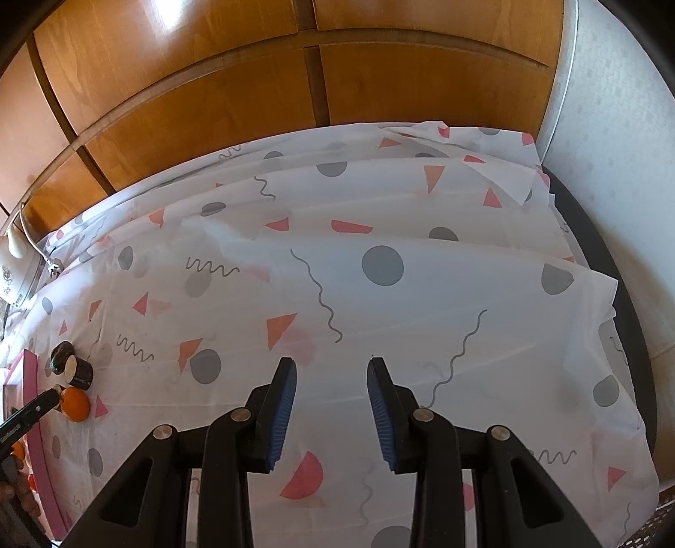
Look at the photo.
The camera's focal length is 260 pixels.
Tell me the distance between the patterned cloth at [380, 270] and the spot at [496, 96]. Use millimetres. Format: JSON
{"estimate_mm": 354}
Work out how far the patterned cloth at [380, 270] is from the camera's viewpoint. Use millimetres. Format: JSON
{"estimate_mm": 191}
The spot at [288, 439] or the spot at [361, 343]: which one is nearer the camera? Format: JSON
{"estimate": "spot at [288, 439]"}
What's the camera depth reading for the spot at [127, 245], in millimetres? Format: JSON
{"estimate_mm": 258}
Give me the depth of the spot at [149, 252]. Use millimetres. Format: JSON
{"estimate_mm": 258}
Give me the range from the camera to the spot at [476, 151]. Use millimetres. Format: JSON
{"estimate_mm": 266}
